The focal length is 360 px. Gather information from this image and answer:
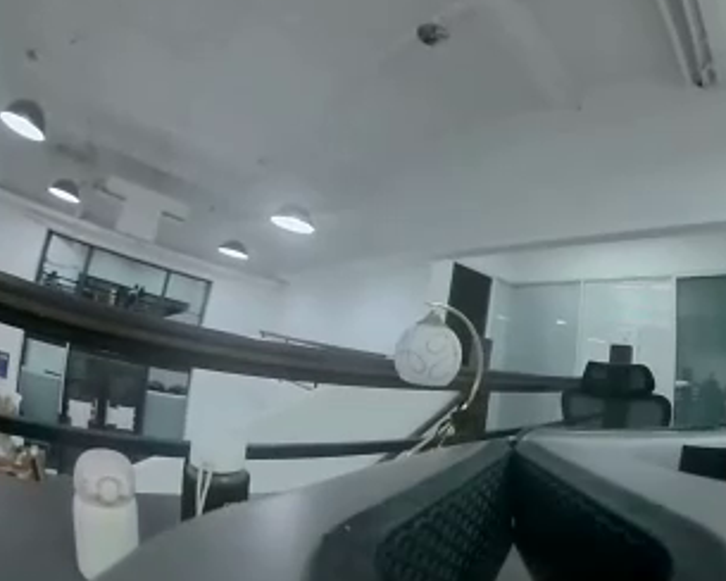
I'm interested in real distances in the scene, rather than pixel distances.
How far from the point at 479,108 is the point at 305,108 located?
185.6cm

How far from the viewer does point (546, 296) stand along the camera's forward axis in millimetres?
4411

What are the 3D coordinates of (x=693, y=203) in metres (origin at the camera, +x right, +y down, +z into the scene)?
(2.221, -0.614, 1.710)

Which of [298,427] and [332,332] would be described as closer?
[298,427]

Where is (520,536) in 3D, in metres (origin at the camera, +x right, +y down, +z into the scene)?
(0.042, 0.078, 0.092)

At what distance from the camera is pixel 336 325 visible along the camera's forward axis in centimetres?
574.1

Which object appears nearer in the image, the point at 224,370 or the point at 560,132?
the point at 224,370

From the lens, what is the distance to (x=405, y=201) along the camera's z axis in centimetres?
429.5

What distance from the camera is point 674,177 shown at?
1.844 meters

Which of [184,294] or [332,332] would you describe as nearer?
[332,332]

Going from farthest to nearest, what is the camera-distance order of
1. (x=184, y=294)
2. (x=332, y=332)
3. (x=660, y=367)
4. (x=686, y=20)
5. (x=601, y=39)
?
(x=184, y=294), (x=332, y=332), (x=660, y=367), (x=601, y=39), (x=686, y=20)

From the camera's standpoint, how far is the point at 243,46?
10.403ft

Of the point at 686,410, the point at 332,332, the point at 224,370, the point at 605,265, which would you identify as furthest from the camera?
the point at 332,332

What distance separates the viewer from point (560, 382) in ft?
4.732

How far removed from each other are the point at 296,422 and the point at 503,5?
3.242 m

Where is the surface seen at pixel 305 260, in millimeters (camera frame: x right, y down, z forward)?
(-920, -469, 6081)

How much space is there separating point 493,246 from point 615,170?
130.4cm

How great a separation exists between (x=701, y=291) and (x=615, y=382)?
2773 mm

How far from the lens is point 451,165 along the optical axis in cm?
377.1

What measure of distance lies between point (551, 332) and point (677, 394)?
1.827 m

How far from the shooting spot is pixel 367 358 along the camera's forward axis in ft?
2.986

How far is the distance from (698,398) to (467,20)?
4.233m

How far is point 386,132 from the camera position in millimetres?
3888
